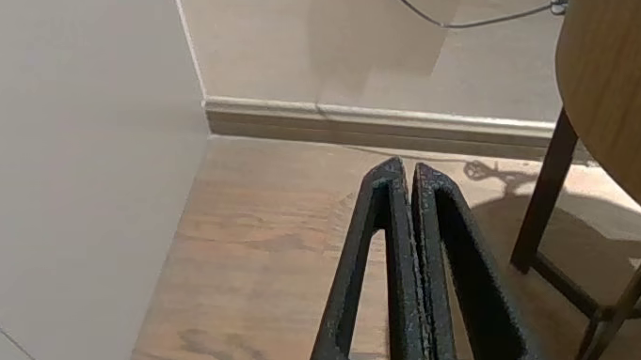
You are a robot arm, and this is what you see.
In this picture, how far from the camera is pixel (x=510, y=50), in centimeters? 90.7
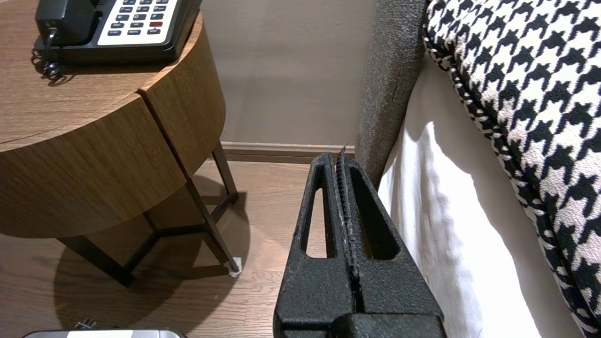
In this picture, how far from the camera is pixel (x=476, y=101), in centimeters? 25.0
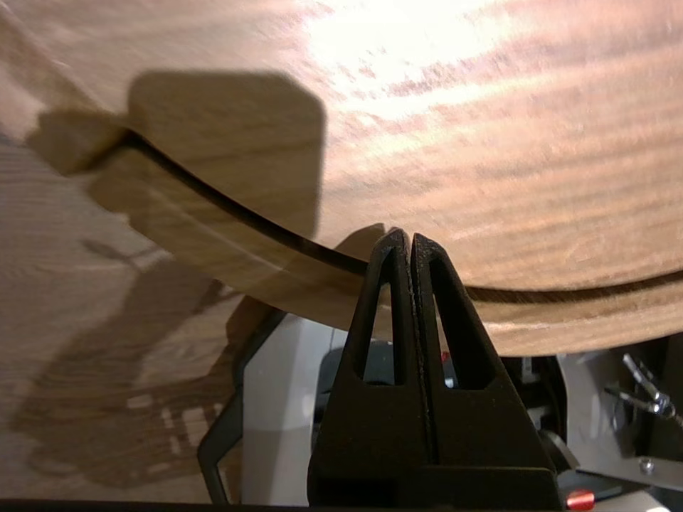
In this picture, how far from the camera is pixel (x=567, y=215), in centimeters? 14.4
